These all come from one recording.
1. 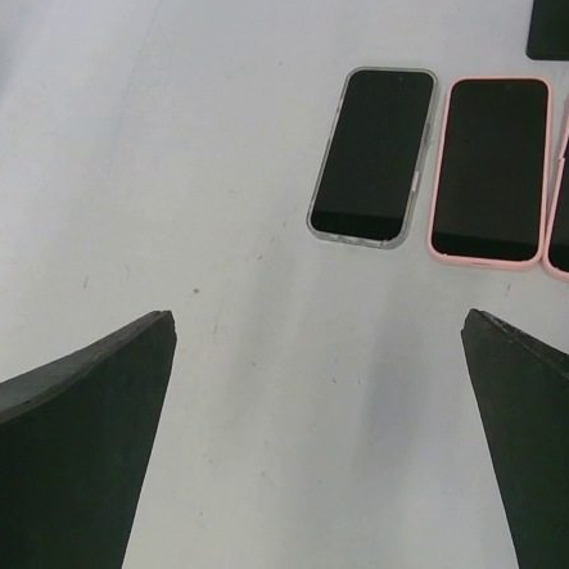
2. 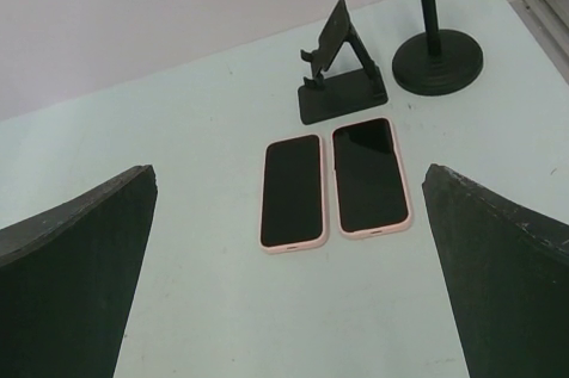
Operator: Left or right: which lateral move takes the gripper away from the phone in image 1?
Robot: Left
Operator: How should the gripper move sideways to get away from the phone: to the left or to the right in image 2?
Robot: Left
